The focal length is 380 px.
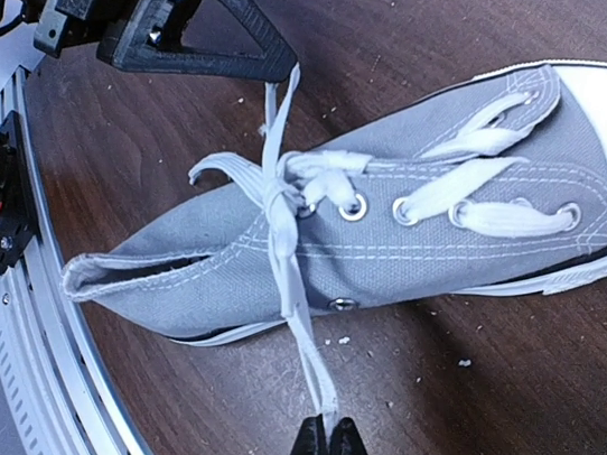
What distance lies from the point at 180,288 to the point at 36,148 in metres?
0.29

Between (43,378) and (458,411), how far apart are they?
0.27 meters

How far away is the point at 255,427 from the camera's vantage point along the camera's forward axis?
155 mm

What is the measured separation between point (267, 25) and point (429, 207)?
0.363 feet

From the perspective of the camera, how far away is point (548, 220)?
0.292 feet

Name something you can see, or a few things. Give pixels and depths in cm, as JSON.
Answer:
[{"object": "top eyelets", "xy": [307, 211], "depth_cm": 11.3}, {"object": "metal rail", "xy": [27, 332], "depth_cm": 23.2}]

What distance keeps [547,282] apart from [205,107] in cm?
20.2

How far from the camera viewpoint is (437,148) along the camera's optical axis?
11.4 centimetres

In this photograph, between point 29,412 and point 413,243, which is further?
point 29,412

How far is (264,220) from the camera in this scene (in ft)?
0.38

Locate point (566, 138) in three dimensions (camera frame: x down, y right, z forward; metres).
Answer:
(-0.028, 0.081, 0.096)

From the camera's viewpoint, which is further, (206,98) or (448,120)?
(206,98)

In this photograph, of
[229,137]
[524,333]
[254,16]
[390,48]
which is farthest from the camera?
[229,137]

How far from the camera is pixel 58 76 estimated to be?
32.5 centimetres

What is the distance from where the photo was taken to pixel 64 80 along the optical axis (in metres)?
0.32

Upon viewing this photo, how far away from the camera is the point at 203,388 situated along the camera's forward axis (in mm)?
170

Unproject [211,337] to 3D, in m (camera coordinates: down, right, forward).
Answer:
(0.048, -0.041, 0.160)

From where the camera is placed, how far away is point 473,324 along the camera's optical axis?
13.5 cm
